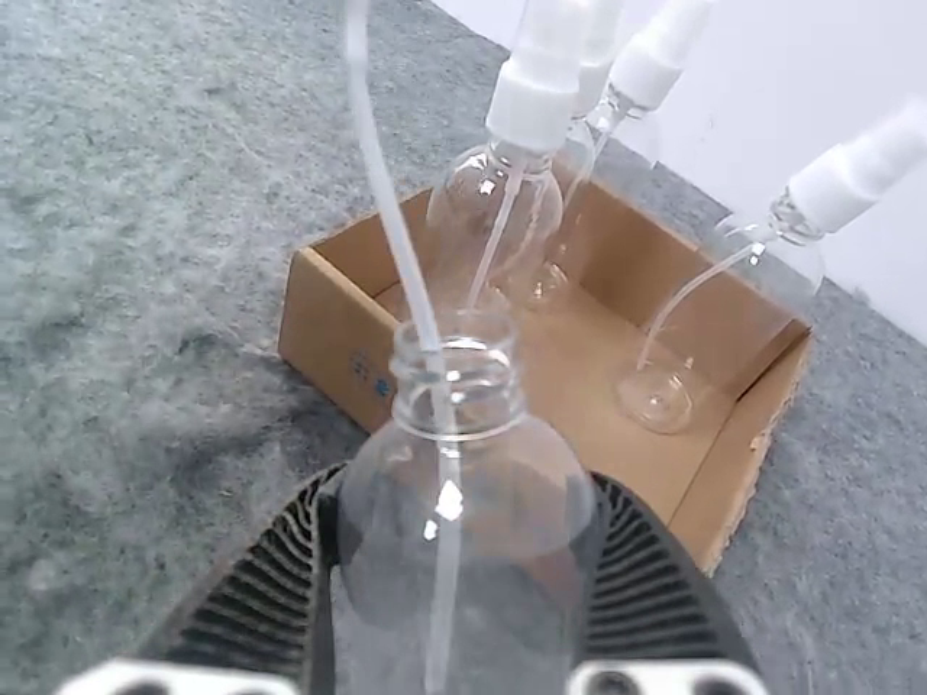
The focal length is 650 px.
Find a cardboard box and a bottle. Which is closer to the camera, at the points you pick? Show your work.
Cardboard box: at (697, 474), depth ≈ 27.0 cm
Bottle: at (771, 252), depth ≈ 22.2 cm
Comparison: 22.2 < 27.0
Closer: bottle
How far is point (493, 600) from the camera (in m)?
0.106
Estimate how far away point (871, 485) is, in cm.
30.9
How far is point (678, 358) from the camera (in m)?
0.281
